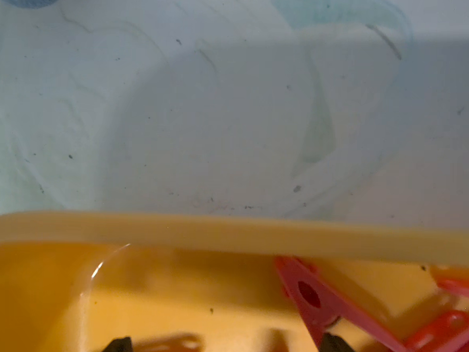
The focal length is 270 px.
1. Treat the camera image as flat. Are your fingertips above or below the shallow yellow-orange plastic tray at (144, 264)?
Below
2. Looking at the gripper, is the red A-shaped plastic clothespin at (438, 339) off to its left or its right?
Right
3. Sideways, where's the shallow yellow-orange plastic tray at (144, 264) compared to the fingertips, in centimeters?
3.6cm left
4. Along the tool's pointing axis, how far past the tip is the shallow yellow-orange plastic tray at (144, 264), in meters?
0.029m
